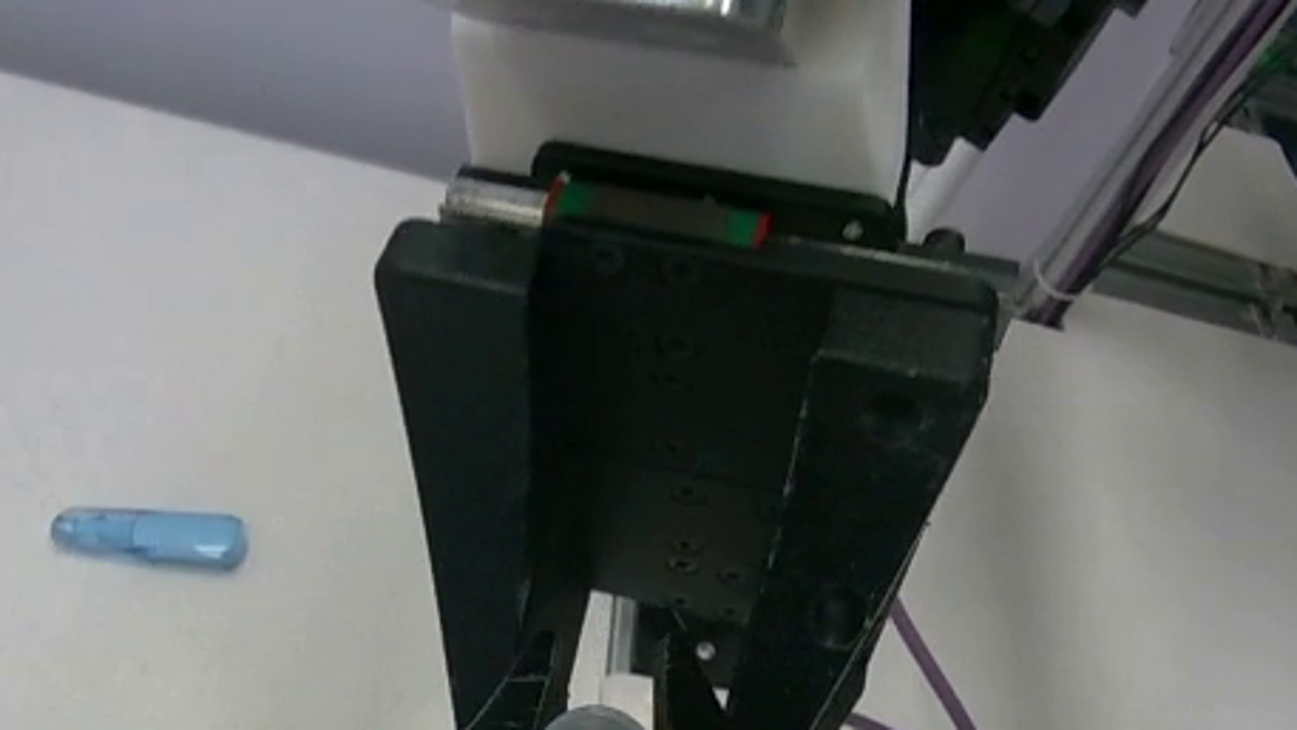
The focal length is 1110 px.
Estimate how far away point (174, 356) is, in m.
0.600
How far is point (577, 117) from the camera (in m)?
0.146
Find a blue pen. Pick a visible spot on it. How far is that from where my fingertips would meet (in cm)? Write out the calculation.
Where the fingertips would meet: pixel (603, 708), depth: about 14.8 cm
Blue pen: pixel (131, 532), depth: about 52.1 cm
Forward = object depth - fingertip depth = 52.1 - 14.8 = 37.3 cm
Right of the fingertips: about -24.4 cm
Down from the fingertips: about -2.1 cm
Straight-line distance = sqrt(forward^2 + right^2 + down^2) = sqrt(37.3^2 + (-24.4)^2 + (-2.1)^2) = 44.6 cm
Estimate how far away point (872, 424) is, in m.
0.139
